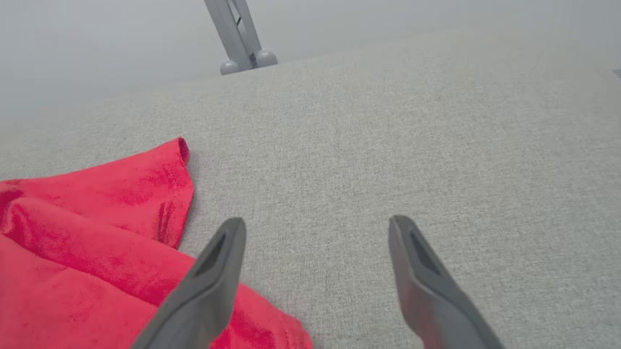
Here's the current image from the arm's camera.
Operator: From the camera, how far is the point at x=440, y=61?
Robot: The depth is 35.6 centimeters.
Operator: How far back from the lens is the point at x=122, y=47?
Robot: Approximately 65.1 centimeters.
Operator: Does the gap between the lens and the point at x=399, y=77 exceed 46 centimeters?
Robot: no
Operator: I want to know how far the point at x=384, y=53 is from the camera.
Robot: Estimated at 39.0 centimeters.
